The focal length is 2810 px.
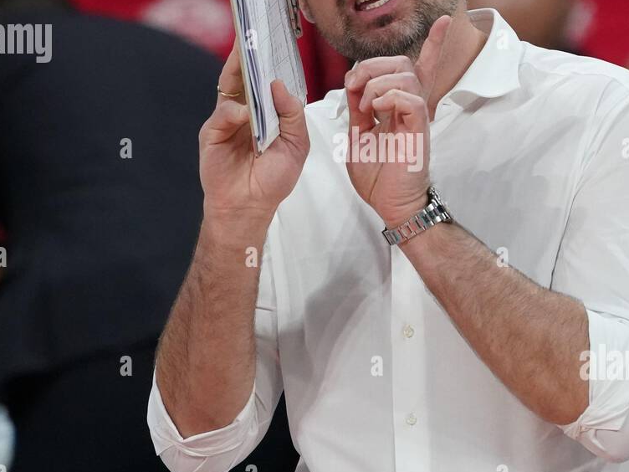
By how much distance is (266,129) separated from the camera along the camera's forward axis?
2344 millimetres

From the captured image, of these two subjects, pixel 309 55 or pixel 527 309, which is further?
pixel 309 55

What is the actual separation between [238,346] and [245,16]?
350 mm

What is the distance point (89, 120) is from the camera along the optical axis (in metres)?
3.34

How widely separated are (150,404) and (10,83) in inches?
32.2

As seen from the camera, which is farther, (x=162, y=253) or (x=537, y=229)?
(x=162, y=253)

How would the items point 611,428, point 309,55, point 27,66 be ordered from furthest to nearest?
point 309,55 → point 27,66 → point 611,428

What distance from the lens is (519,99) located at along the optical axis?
8.81 ft

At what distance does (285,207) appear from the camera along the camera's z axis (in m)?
2.73

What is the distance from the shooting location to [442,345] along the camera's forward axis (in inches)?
101

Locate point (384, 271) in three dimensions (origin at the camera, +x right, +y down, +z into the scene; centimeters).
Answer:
(7, 3, 263)

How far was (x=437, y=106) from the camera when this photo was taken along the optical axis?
271 cm

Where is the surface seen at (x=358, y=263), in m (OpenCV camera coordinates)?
(0.04, 0.03, 2.65)

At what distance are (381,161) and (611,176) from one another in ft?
0.79

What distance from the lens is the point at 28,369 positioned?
3.14 metres

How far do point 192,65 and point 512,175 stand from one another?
92 centimetres

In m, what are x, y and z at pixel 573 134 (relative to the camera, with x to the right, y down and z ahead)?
(0.24, -0.09, 2.57)

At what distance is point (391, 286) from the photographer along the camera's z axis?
8.55 feet

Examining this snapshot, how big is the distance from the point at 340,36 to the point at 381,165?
0.96 feet

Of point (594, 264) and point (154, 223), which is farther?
point (154, 223)

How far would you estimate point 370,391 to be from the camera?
8.43 feet

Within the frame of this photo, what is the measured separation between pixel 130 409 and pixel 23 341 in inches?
5.8

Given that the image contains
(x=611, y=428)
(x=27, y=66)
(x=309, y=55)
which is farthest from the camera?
(x=309, y=55)
